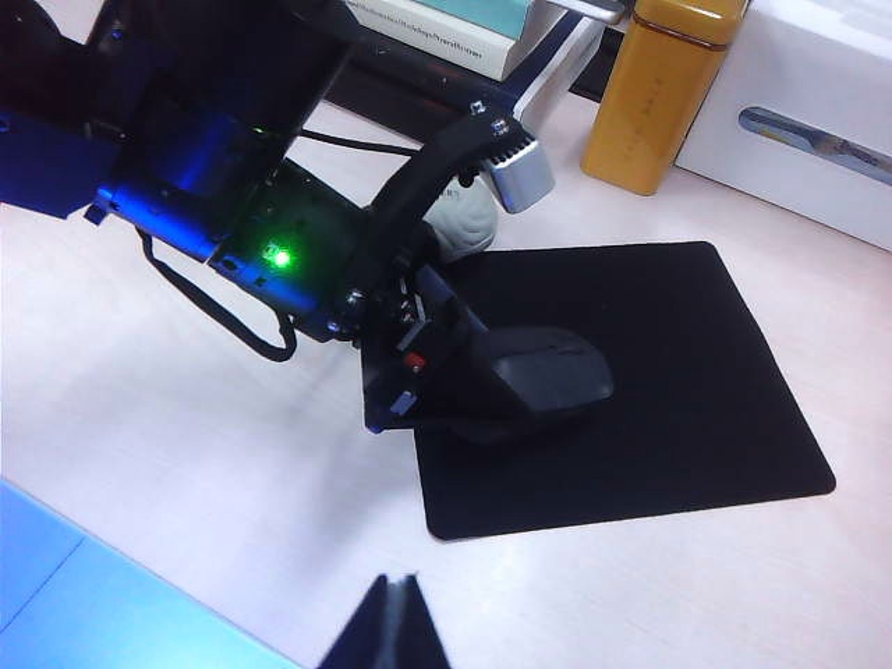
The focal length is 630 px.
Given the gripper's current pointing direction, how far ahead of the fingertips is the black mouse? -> 193 mm.
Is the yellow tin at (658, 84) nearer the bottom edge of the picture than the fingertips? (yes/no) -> No.
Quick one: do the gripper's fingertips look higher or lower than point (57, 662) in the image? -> Higher.
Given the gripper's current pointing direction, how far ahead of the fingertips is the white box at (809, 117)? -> 369 mm.
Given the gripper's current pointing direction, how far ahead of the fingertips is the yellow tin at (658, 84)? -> 361 mm.
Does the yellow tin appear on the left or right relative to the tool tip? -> Right.
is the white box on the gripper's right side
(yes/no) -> Yes.
